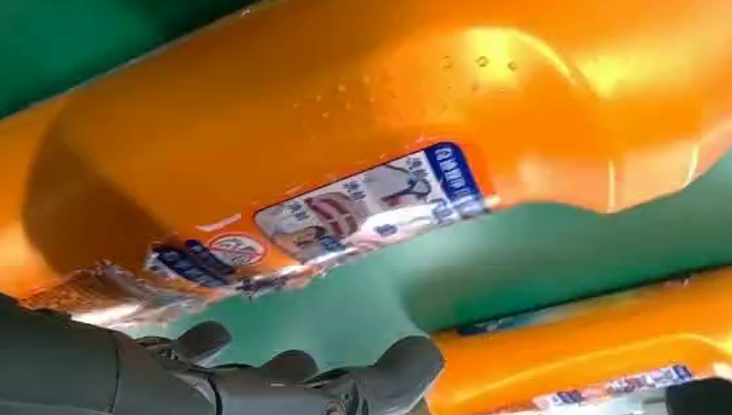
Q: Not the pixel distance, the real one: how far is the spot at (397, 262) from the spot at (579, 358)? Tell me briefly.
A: Just about 152 mm.
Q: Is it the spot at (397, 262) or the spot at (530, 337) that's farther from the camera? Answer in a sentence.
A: The spot at (530, 337) is more distant.
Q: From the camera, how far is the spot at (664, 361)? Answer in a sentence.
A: It's roughly 376 mm from the lens.
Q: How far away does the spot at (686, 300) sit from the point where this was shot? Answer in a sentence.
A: Its depth is about 378 mm.
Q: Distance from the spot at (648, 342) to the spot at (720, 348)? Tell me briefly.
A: Looks like 38 mm.
